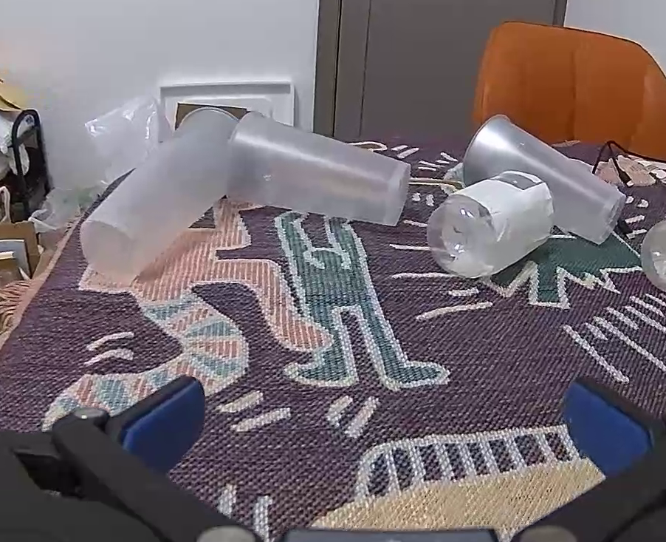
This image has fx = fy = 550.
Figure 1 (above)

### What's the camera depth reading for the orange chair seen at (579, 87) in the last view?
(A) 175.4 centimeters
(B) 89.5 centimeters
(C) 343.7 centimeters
(B) 89.5 centimeters

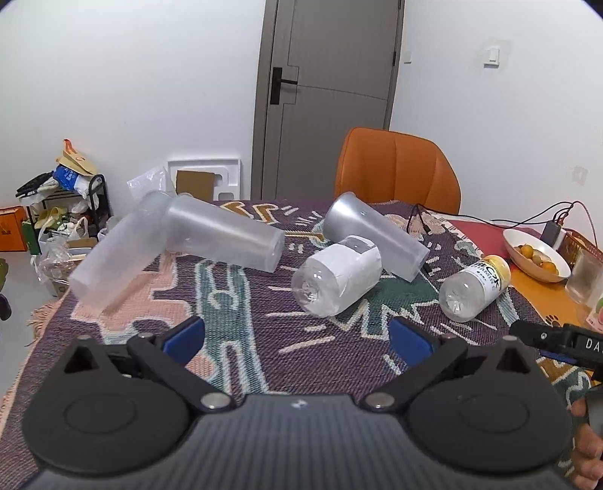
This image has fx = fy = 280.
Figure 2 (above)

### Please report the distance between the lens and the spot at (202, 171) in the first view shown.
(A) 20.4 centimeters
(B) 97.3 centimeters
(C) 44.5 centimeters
(C) 44.5 centimeters

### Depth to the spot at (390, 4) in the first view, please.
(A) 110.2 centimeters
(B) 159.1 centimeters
(B) 159.1 centimeters

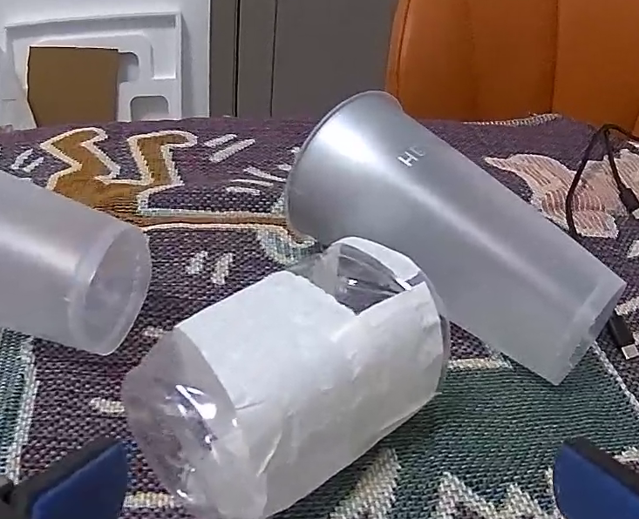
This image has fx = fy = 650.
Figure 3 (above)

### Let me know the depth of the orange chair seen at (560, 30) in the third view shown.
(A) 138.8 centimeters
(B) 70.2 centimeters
(B) 70.2 centimeters

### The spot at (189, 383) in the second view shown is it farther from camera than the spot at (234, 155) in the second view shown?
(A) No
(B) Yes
(A) No

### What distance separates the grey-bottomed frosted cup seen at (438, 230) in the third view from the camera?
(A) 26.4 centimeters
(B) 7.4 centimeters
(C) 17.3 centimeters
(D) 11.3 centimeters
(A) 26.4 centimeters

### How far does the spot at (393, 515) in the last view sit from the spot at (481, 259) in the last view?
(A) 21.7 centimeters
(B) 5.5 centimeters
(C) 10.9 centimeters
(C) 10.9 centimeters

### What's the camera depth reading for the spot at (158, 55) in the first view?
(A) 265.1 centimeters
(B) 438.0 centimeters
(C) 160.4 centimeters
(C) 160.4 centimeters

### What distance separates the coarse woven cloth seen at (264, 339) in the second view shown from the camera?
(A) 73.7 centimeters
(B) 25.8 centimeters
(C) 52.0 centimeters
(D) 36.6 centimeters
(B) 25.8 centimeters

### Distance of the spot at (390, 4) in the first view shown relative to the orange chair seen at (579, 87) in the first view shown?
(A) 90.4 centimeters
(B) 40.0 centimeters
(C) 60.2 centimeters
(A) 90.4 centimeters

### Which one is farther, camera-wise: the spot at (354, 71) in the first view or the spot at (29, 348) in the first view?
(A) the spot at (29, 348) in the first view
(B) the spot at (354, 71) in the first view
(B) the spot at (354, 71) in the first view

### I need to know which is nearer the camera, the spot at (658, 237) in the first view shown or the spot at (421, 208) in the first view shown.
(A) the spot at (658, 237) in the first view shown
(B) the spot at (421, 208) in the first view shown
(A) the spot at (658, 237) in the first view shown

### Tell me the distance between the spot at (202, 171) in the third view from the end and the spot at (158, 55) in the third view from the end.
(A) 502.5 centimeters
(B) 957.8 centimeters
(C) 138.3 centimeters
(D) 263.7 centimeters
(C) 138.3 centimeters

